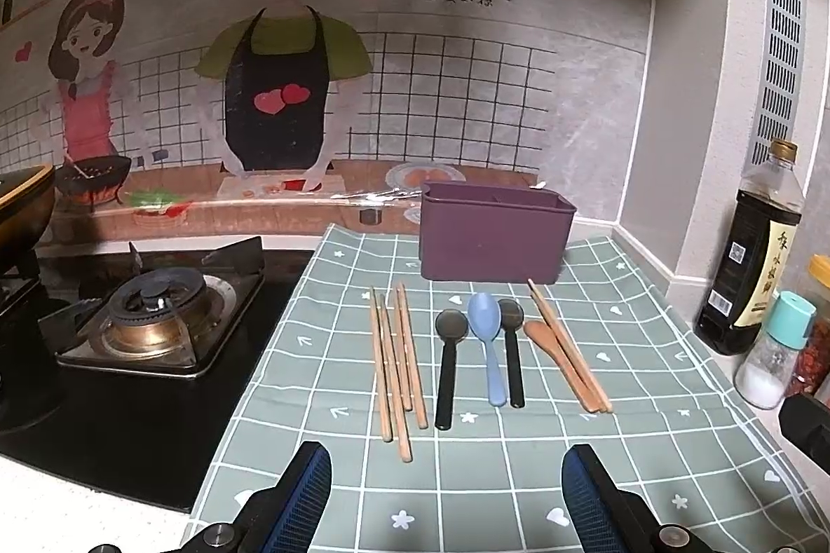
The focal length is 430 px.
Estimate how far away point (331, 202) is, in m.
0.61
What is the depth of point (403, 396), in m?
0.34
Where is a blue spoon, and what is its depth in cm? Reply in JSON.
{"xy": [484, 312], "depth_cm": 44.0}
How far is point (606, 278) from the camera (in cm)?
57.1
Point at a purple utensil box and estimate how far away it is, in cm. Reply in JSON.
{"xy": [479, 233], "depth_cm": 50.3}
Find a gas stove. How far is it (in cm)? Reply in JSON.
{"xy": [106, 371], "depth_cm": 31.7}
